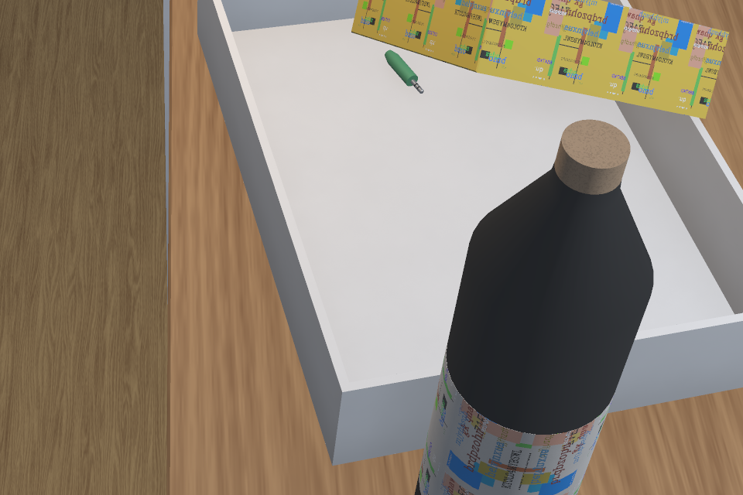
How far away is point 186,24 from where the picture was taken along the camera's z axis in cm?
112.8

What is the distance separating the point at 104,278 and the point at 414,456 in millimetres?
1346

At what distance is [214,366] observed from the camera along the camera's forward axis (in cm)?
91.5

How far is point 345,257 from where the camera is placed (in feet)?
3.218

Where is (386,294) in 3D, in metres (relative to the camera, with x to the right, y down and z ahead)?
(0.010, 0.031, 0.963)

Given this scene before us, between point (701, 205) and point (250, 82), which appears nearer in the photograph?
point (701, 205)

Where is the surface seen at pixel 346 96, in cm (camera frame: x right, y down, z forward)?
(-1.9, -11.2, 108.7)

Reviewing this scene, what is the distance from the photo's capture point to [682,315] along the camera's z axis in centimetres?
97.6

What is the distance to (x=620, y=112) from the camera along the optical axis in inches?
43.44

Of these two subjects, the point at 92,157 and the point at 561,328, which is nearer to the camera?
the point at 561,328

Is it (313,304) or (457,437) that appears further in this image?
(313,304)

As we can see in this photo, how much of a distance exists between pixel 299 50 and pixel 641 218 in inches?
11.43

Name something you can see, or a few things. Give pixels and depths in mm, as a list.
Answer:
- plug (402, 69): 1098 mm

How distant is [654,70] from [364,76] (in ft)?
0.788

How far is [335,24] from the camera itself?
1.140 meters

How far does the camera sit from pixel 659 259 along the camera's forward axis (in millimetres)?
1007

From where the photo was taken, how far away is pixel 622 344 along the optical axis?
68.0 cm

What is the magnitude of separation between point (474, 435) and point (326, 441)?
169mm
